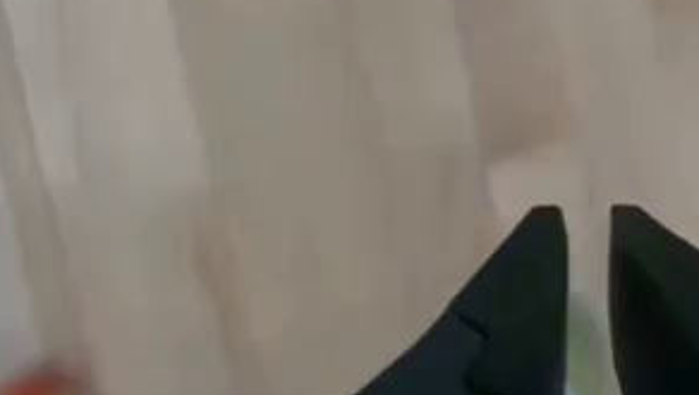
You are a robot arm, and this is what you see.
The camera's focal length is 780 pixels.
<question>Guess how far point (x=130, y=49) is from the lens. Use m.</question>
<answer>0.425 meters</answer>
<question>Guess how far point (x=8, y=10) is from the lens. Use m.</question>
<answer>0.445 meters</answer>
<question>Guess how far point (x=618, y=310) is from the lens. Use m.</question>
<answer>0.091 meters</answer>
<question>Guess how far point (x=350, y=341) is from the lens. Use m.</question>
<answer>0.415 meters</answer>
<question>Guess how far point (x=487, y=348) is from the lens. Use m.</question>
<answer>0.065 meters</answer>
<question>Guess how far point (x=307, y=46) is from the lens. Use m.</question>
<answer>0.392 meters</answer>
